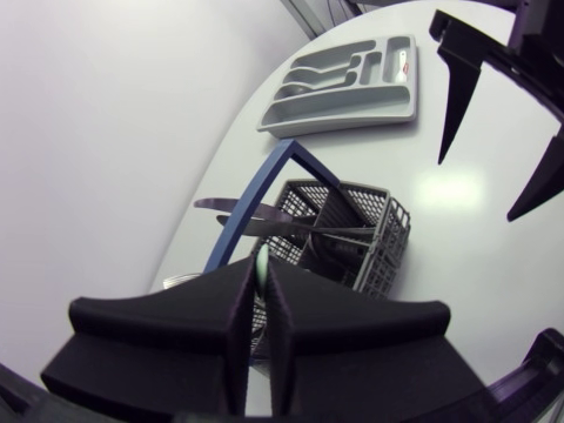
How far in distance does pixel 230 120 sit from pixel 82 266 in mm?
650

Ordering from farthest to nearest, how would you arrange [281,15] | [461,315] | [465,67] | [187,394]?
[281,15] → [461,315] → [465,67] → [187,394]

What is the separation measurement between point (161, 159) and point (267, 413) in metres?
0.666

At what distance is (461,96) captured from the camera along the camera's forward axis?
0.418 ft

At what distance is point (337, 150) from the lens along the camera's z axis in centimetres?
49.3

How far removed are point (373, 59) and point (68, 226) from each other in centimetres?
83.5

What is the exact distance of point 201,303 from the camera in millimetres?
51

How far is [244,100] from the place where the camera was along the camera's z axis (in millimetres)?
886

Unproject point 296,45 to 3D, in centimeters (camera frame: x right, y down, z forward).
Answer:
(8.4, -77.4, 107.4)

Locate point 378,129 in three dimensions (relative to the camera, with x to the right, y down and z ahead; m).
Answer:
(0.181, -0.147, 0.452)

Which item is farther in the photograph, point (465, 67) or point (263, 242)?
point (263, 242)

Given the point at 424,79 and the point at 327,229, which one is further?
the point at 424,79

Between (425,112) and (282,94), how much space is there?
37.3 centimetres

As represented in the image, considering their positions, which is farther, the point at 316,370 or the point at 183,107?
the point at 183,107

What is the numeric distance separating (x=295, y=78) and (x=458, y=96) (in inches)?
23.75

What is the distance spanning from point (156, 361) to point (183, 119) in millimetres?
797

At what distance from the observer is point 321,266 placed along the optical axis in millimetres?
313

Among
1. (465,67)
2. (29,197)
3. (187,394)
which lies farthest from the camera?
(29,197)

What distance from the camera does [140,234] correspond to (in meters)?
0.655

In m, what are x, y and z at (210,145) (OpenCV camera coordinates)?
(-0.224, -0.209, 0.803)

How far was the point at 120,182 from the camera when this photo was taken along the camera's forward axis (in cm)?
60.3

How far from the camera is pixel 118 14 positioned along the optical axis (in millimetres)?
504

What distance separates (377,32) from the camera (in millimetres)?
603
